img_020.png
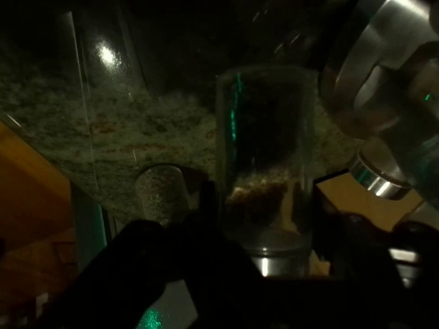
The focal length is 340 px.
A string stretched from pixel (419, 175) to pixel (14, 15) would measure 23.3 cm.
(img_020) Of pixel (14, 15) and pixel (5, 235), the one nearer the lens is pixel (14, 15).
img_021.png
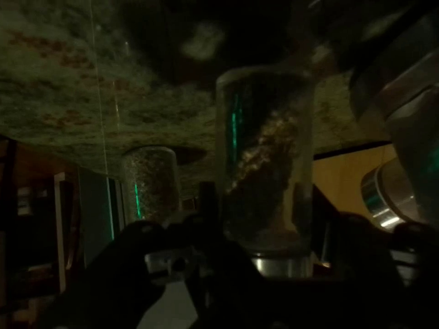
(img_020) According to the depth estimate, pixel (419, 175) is 20.9 cm from the camera.
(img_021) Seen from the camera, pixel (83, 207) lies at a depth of 56.0 cm.
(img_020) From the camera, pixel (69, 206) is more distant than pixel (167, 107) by 165.5 cm.
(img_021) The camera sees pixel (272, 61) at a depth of 16.7 cm.
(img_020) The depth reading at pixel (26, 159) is 147.6 cm.
